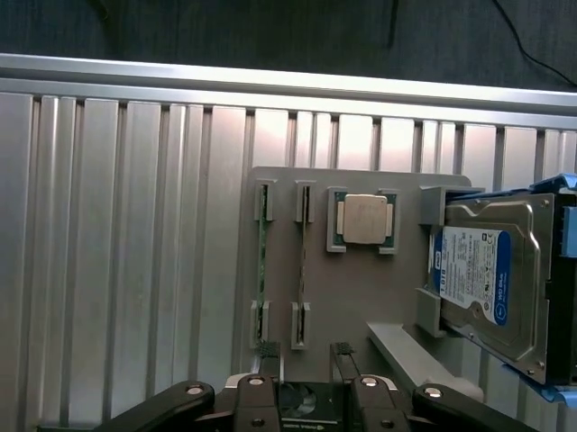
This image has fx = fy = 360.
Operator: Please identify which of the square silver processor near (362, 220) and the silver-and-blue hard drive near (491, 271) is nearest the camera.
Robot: silver-and-blue hard drive
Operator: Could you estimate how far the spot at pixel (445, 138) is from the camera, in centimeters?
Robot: 33.8
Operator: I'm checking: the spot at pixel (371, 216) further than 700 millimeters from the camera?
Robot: no
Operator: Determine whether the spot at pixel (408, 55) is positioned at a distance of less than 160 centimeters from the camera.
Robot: yes
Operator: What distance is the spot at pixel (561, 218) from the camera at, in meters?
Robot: 0.181
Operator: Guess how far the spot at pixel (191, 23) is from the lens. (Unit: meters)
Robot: 1.168
